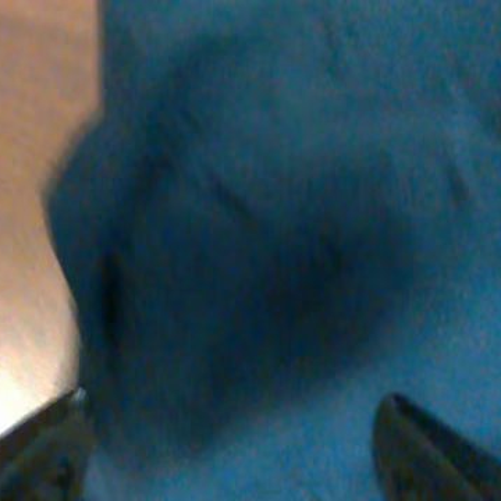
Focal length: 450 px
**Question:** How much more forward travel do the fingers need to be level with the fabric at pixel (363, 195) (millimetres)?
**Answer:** 158

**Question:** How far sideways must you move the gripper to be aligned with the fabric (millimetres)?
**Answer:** right by 69

